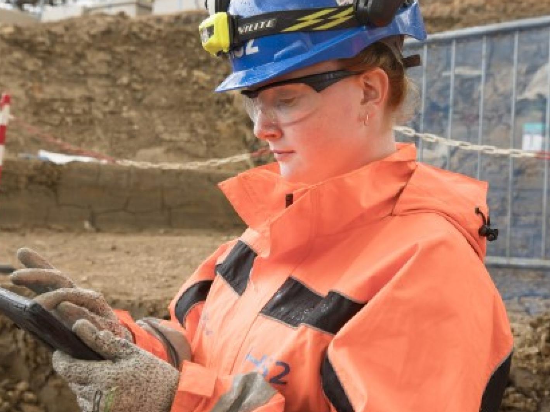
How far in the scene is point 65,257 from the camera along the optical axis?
5.79 meters

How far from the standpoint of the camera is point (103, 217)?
306 inches

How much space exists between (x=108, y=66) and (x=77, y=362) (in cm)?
1125

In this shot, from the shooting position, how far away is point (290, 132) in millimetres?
1291

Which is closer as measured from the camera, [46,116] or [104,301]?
[104,301]

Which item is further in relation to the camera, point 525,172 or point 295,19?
point 525,172

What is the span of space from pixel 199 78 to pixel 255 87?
10520 mm

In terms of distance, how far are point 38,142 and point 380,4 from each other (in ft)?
32.0

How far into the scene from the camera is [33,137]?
1029 cm

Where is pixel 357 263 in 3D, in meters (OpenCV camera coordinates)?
(0.15, 0.10, 1.23)

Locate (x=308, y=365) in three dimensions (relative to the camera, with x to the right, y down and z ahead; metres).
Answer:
(0.06, 0.27, 1.18)

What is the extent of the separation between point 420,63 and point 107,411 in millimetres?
943

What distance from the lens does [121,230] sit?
7769 millimetres

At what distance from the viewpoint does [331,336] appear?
1.18 metres

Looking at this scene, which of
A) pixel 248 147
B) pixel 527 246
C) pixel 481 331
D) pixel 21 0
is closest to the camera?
pixel 481 331

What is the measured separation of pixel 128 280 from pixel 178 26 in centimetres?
883

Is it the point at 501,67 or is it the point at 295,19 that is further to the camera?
the point at 501,67

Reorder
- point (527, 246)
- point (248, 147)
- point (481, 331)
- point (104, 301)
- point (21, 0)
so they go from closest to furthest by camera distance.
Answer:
point (481, 331) → point (104, 301) → point (527, 246) → point (248, 147) → point (21, 0)

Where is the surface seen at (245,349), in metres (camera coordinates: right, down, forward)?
(-0.06, 0.27, 1.30)

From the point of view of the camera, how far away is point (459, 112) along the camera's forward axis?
4751 millimetres

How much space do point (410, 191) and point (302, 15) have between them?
39 cm

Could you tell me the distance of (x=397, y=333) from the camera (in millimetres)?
1071

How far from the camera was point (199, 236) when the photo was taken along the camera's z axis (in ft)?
24.1
